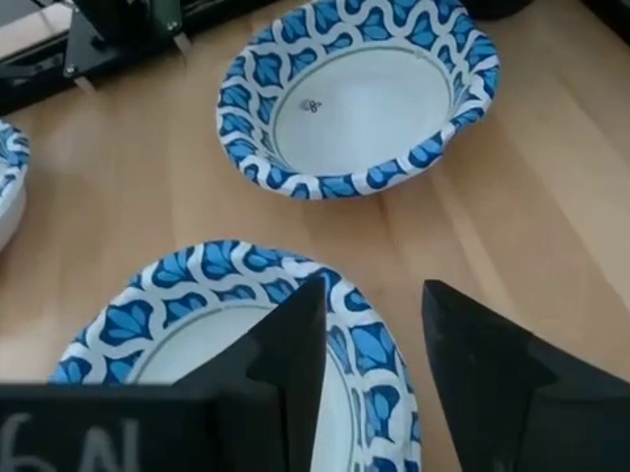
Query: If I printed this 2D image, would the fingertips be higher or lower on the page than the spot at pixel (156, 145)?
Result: Lower.
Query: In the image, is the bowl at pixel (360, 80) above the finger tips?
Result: Yes.
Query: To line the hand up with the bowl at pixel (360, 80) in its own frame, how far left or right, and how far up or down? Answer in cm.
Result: Right 1.6 centimeters, then up 5.4 centimeters.
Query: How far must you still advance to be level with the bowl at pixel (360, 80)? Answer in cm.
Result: Approx. 25.8 centimeters.
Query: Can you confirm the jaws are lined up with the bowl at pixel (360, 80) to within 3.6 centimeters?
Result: No
